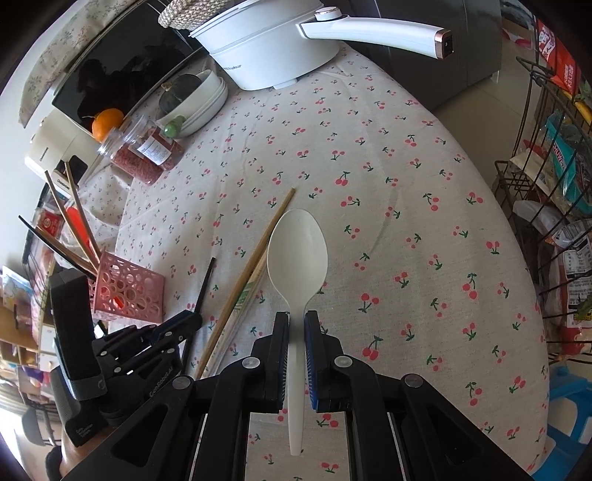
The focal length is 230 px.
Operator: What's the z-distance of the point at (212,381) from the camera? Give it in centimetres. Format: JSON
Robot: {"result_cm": 7.1}
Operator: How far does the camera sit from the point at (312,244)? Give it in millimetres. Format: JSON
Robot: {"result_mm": 130}
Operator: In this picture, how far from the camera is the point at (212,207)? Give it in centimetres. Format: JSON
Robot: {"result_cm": 26.9}
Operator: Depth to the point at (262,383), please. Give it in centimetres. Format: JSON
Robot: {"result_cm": 7.0}
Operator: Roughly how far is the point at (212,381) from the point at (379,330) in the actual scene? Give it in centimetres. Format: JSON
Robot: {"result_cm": 12.0}
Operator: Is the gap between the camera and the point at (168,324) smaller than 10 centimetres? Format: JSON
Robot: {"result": false}
